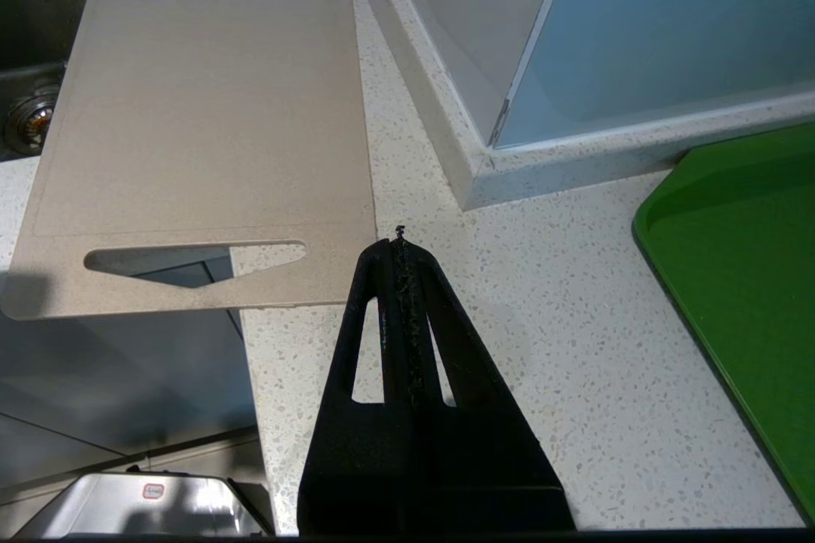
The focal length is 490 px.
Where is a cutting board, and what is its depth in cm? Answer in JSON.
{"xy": [205, 151], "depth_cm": 38.3}
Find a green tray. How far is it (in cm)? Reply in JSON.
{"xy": [731, 223], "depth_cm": 36.4}
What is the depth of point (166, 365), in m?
0.604
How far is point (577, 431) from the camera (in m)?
0.290
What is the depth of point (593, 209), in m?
0.368
